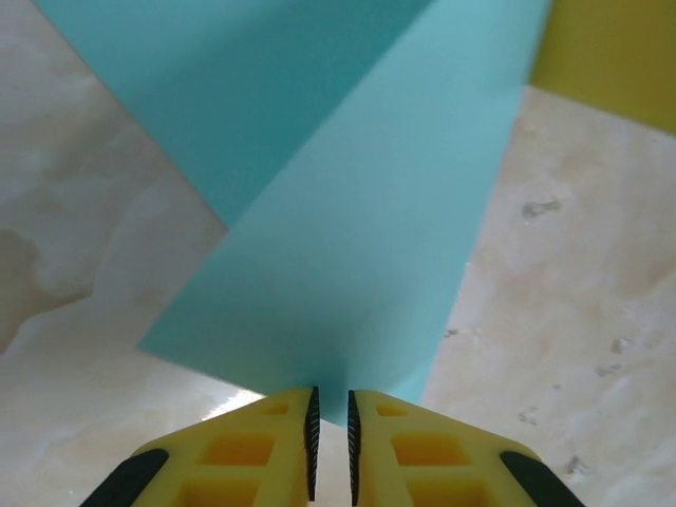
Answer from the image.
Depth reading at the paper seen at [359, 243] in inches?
5 inches

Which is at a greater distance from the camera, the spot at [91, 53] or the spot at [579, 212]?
The spot at [579, 212]

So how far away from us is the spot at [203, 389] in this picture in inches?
5 inches

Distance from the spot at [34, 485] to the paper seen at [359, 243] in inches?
5 inches

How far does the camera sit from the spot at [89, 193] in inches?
4 inches

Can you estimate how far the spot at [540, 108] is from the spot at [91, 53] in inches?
5 inches

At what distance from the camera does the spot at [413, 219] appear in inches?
5 inches

